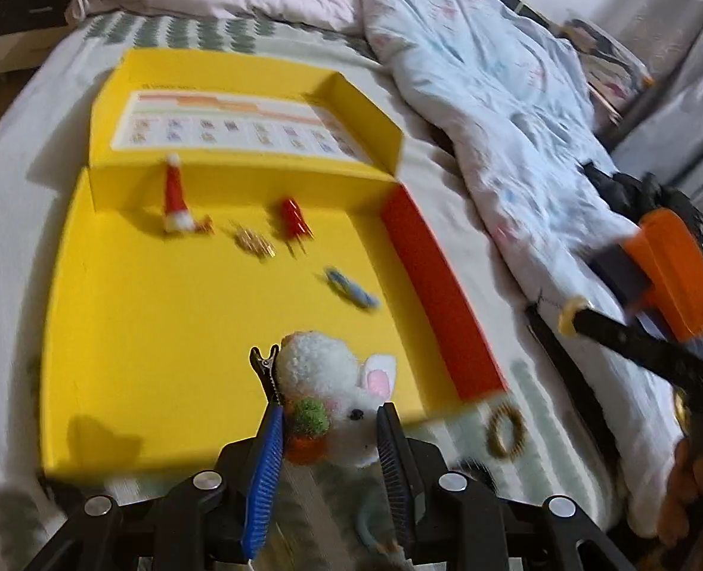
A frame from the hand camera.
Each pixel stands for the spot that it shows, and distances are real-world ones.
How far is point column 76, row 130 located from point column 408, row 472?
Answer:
Measured in 3D, the distance from point column 76, row 130 to point column 408, row 472 is 465 mm.
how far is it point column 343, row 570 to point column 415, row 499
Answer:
The direct distance between point column 343, row 570 and point column 415, row 499 works out to 217 mm.
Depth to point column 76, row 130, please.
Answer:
The camera sees point column 76, row 130 at a depth of 313 mm.
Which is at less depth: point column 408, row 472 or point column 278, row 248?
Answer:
Between point column 408, row 472 and point column 278, row 248, the one closer to the camera is point column 408, row 472.
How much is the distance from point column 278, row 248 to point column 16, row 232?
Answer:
A straight line from point column 278, row 248 to point column 16, row 232 would be 258 mm long.
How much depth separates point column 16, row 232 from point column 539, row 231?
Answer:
Point column 539, row 231 is more remote from the camera than point column 16, row 232 by 259 mm.
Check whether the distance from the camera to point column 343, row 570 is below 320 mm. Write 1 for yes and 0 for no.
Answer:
1
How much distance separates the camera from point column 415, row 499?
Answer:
Relative to the camera, point column 415, row 499 sits at a depth of 70 mm.
